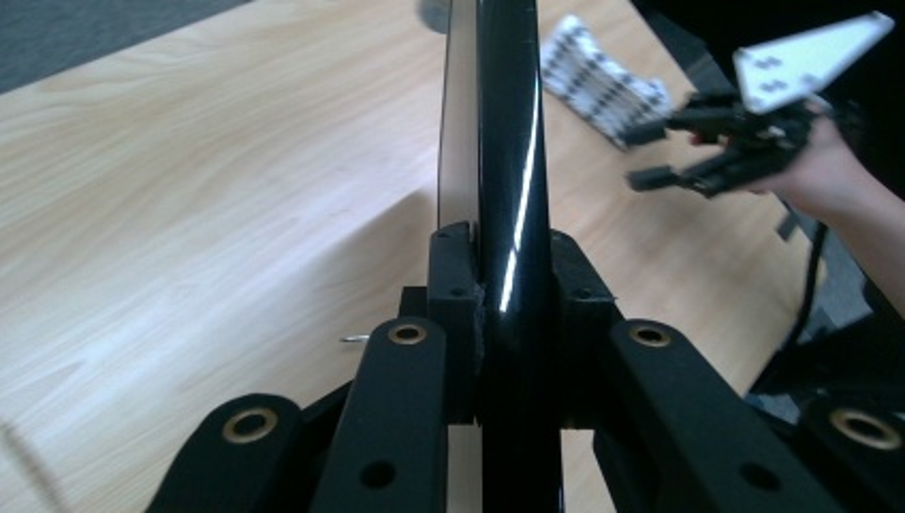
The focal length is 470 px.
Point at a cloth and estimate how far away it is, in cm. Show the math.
Position in the image: (617, 101)
Edges: (578, 112), (618, 64)
Apparent size = sqrt((618 - 578)^2 + (112 - 64)^2) = 62 px
Actual size ≈ 6.1 cm
Depth = focal length * actual size / apparent size = 470 * 6.1 / 62 = 46.2 cm
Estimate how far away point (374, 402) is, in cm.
6.0
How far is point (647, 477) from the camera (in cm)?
6.5
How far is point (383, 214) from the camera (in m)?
0.406
